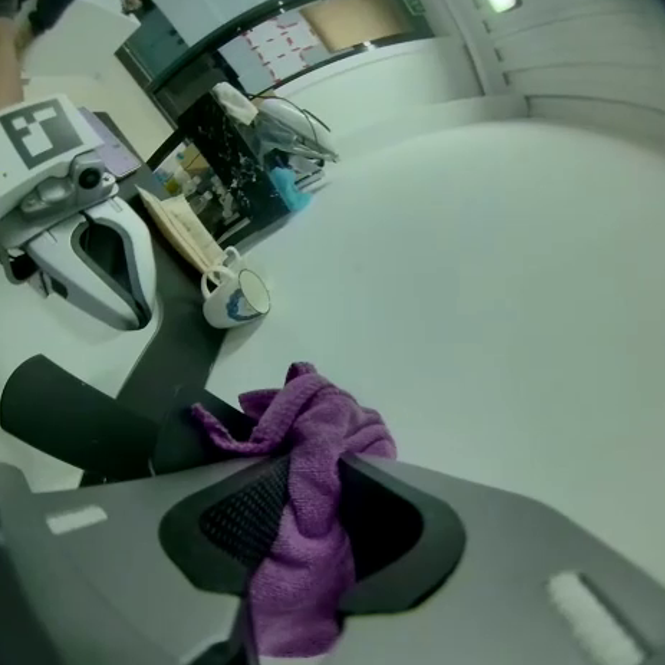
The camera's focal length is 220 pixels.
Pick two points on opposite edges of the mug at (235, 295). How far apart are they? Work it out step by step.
True size ≈ 8.4 cm
Edges: (234, 271), (237, 325)
Size in pixels = √((237 − 234)² + (325 − 271)²) = 54 px
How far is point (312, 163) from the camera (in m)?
0.91
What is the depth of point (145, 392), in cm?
21.0
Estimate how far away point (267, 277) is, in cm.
45.2
